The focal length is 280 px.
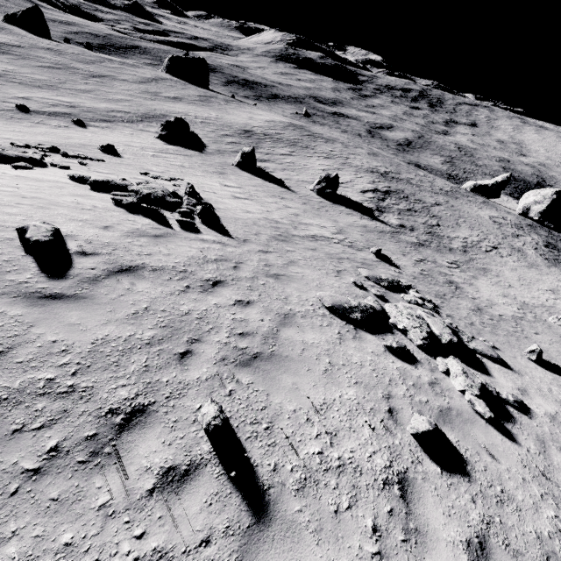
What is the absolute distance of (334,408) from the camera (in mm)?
5168

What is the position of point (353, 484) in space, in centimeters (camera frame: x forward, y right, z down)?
(405, 106, 294)

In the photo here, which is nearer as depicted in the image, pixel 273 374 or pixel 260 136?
pixel 273 374

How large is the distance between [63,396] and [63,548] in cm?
177

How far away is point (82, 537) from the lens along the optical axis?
284cm

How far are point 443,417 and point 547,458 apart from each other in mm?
2261

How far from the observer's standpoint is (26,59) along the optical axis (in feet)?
172

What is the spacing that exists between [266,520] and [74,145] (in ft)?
96.8

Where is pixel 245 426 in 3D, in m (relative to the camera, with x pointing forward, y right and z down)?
(4.38, -0.54, 2.28)

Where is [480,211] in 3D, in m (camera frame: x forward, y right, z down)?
(39.03, 27.87, -9.57)

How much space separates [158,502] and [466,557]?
3.99 meters

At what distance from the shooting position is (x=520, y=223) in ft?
132

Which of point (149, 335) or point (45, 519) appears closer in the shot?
point (45, 519)

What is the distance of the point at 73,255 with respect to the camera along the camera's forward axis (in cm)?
677

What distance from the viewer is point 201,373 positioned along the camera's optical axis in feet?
16.3

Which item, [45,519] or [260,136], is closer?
[45,519]

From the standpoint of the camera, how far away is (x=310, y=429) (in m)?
4.66

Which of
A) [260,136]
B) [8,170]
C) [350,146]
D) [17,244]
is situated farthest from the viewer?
[350,146]

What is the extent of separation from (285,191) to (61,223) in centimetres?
1961

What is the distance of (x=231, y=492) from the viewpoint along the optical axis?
3.57 meters

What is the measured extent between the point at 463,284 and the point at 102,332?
762 inches

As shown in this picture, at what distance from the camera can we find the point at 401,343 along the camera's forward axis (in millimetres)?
7664

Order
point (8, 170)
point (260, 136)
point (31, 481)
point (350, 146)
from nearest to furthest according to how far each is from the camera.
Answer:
1. point (31, 481)
2. point (8, 170)
3. point (260, 136)
4. point (350, 146)
